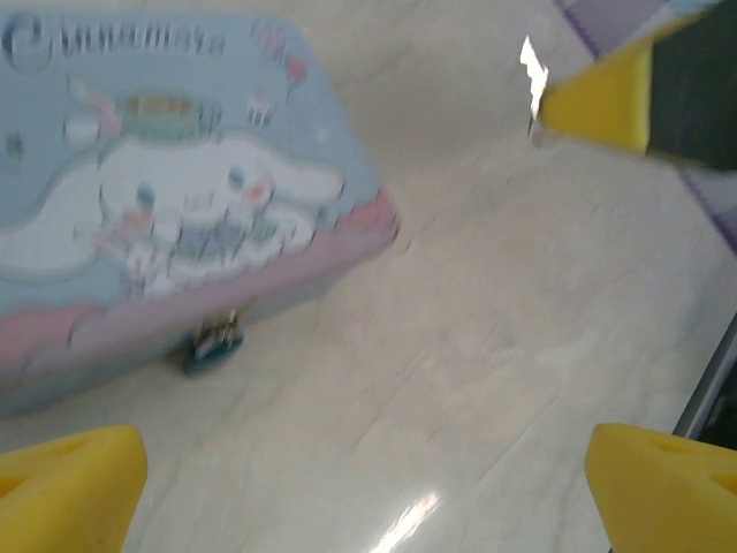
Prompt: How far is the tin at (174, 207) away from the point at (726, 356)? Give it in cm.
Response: Around 52.2 cm, point to point.

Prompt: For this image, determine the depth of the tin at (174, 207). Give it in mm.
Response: Roughly 161 mm from the viewpoint.

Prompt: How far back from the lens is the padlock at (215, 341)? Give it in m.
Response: Looks like 0.195 m.

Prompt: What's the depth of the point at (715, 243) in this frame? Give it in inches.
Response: Maybe 21.2 in.

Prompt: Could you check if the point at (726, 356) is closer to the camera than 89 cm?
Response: Yes

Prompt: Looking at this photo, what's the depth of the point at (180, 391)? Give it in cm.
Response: Roughly 20.9 cm.

